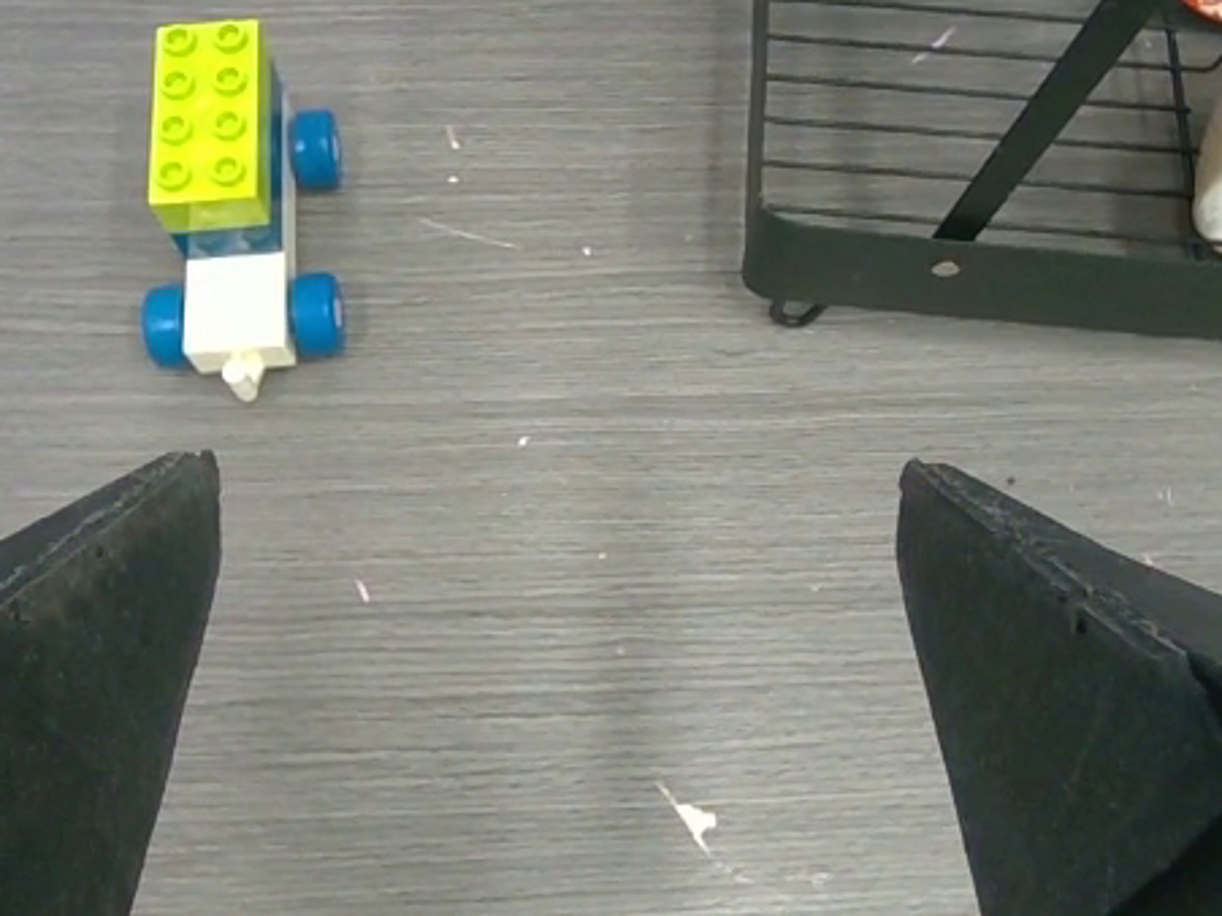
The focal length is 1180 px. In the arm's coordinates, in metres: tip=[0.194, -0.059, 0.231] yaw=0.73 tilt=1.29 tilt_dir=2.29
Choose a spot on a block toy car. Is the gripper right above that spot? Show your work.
Block toy car: at (242, 318)
Going straight down, the gripper lands at: (546, 712)
Gap right in the picture ≈ -0.097 m
Gap up in the picture ≈ 0.116 m
Picture right, in the arm's axes = (cos(yaw), sin(yaw)) = (cos(0.73), sin(0.73)) = (0.745, 0.667)
Picture up, in the arm's axes = (-sin(yaw), cos(yaw)) = (-0.667, 0.745)
Move = gap right · picture right + gap up · picture up = -0.097 · (0.745, 0.667) + 0.116 · (-0.667, 0.745) = (-0.150, 0.022) m
New position = tip + move = (0.194, -0.059) + (-0.150, 0.022) = (0.044, -0.037) m
Distance to move = √((-0.150)² + 0.022²) = 0.152 m
Lined up (within 0.02 m)? 0.152 ≥ 0.02, so no
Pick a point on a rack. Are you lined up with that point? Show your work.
Rack: at (984, 60)
Going straight down, the gripper lands at: (546, 712)
Gap right in the picture ≈ 0.163 m
Gap up in the picture ≈ 0.235 m
Picture right, in the arm's axes = (cos(yaw), sin(yaw)) = (cos(0.73), sin(0.73)) = (0.745, 0.667)
Picture up, in the arm's axes = (-sin(yaw), cos(yaw)) = (-0.667, 0.745)
Move = gap right · picture right + gap up · picture up = 0.163 · (0.745, 0.667) + 0.235 · (-0.667, 0.745) = (-0.035, 0.284) m
New position = tip + move = (0.194, -0.059) + (-0.035, 0.284) = (0.159, 0.225) m
Distance to move = √((-0.035)² + 0.284²) = 0.286 m
Lined up (within 0.02 m)? 0.286 ≥ 0.02, so no
